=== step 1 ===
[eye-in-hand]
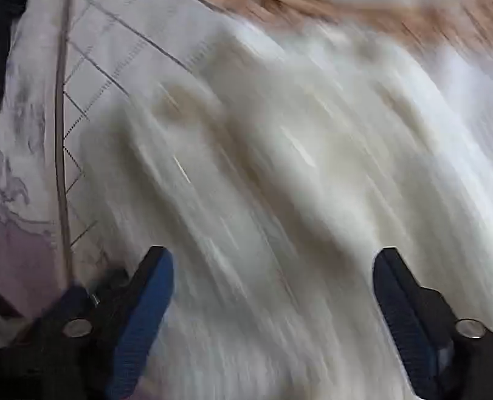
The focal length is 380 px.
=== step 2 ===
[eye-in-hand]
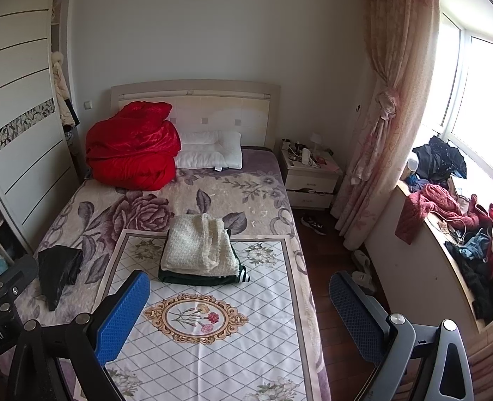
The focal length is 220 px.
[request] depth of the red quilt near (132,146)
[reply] 45.0 in
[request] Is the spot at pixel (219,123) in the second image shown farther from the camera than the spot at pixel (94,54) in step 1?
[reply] Yes
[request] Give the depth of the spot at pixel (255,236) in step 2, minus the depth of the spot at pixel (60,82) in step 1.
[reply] 32.8 in
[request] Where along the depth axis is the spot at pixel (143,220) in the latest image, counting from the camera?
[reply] 42.4 in
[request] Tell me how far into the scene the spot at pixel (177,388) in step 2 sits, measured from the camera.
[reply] 19.0 in
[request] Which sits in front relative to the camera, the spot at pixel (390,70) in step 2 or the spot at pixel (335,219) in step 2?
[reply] The spot at pixel (390,70) in step 2
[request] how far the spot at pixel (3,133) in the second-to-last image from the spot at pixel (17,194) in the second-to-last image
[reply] 2.8 in
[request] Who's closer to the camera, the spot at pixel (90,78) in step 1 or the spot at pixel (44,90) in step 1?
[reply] The spot at pixel (90,78) in step 1
